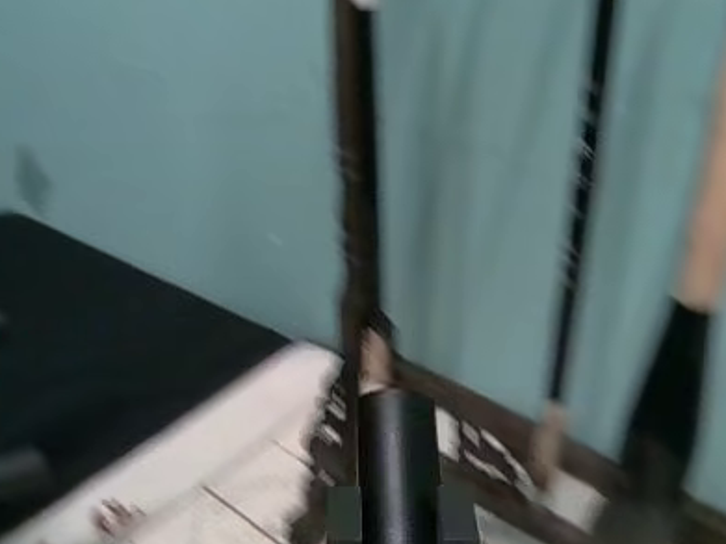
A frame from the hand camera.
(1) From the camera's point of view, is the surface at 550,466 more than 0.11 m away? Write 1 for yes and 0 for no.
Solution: 1
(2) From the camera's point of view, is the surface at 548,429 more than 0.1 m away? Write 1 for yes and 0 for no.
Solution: 1
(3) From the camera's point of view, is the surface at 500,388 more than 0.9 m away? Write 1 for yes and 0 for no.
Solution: 0
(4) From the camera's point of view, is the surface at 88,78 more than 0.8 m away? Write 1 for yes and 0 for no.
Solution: 0
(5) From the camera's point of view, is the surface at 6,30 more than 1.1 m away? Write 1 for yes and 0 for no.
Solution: 0
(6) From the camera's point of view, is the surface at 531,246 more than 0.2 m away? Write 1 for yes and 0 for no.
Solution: 1
